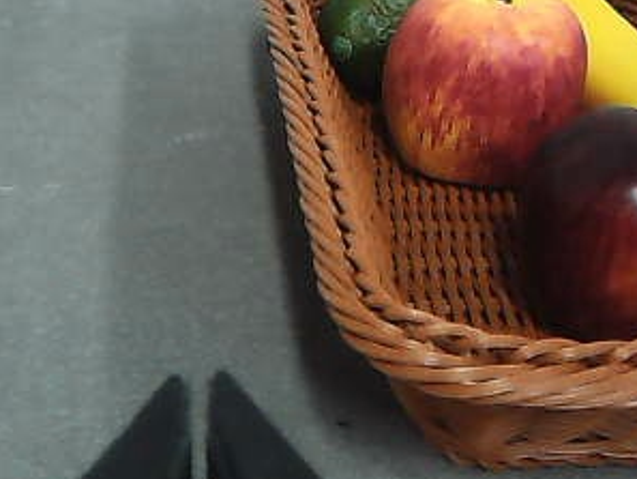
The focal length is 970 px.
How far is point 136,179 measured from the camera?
371 mm

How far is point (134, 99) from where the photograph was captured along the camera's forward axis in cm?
42.2

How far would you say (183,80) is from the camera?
44.1cm

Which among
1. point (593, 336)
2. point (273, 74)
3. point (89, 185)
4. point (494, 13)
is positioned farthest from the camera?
point (273, 74)

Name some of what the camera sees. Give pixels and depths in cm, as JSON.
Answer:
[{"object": "plum", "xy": [629, 215], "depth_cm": 27.4}, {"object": "basket", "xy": [507, 404], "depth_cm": 22.3}]

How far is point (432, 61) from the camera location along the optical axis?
0.34m

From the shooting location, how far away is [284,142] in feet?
1.32

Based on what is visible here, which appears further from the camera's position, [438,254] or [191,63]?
[191,63]

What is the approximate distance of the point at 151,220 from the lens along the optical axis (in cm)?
35.1

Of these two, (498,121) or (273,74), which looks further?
(273,74)

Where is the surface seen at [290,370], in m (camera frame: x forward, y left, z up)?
(0.297, 0.009, -0.039)

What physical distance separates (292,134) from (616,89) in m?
0.14

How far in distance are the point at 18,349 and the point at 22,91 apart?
16.8cm

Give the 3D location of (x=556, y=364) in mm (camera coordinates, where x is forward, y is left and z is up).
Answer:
(223, -51, -27)

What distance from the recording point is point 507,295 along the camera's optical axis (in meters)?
0.32

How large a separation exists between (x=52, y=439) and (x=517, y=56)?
0.19 meters

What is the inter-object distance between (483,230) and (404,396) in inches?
3.92

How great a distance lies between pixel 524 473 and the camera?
0.28 m
